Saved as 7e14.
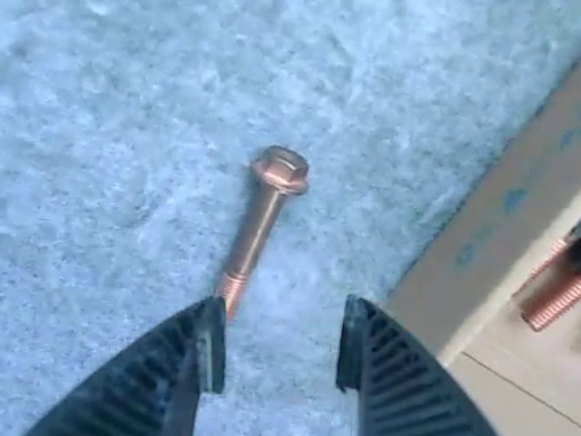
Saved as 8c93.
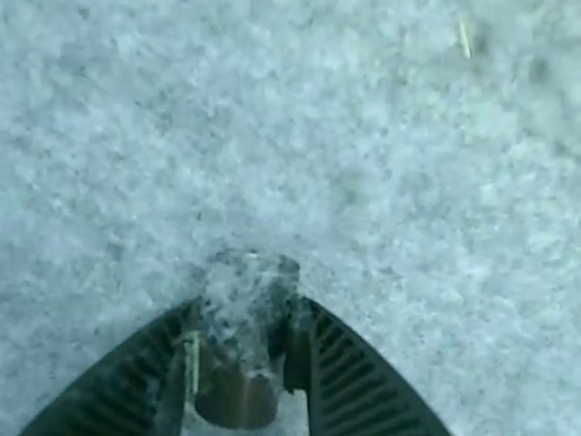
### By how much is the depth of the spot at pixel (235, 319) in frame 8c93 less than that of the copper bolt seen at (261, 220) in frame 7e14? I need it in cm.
8.6cm

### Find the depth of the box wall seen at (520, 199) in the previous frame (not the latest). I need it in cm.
about 17.6cm

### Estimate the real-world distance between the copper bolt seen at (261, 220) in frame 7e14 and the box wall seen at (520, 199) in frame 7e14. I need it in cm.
about 8.1cm

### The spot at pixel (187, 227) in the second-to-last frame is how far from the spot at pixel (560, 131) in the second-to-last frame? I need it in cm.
about 12.4cm

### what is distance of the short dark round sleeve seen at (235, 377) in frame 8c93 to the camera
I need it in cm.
about 11.3cm

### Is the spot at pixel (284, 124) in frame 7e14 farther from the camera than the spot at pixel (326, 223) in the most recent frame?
yes

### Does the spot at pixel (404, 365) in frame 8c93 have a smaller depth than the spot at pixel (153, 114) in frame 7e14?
yes

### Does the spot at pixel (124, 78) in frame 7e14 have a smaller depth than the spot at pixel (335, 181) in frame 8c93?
no

